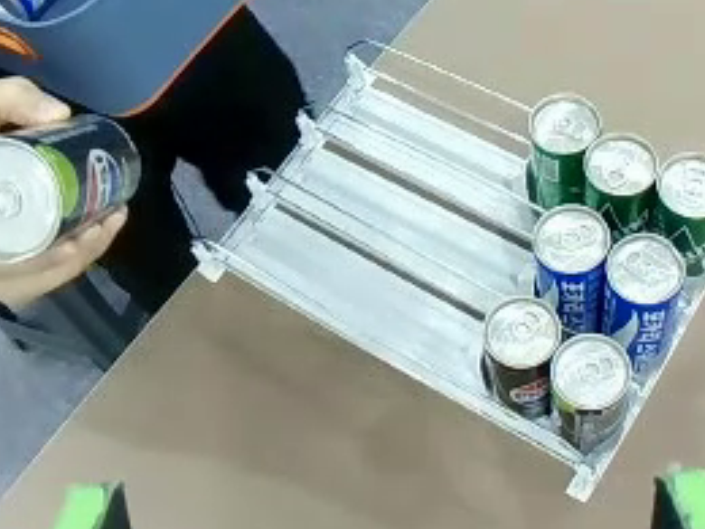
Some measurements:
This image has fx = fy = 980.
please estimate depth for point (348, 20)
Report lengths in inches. Approximately 85.5 in.
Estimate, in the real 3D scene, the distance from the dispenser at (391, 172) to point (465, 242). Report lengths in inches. Roughly 3.8 in in a straight line.
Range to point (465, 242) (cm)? Estimated at 80.3 cm.
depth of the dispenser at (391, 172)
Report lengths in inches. Somewhere near 33.3 in.
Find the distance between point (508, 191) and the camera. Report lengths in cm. The camera is 81.5 cm from point (508, 191).
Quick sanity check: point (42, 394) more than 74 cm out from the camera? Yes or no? Yes
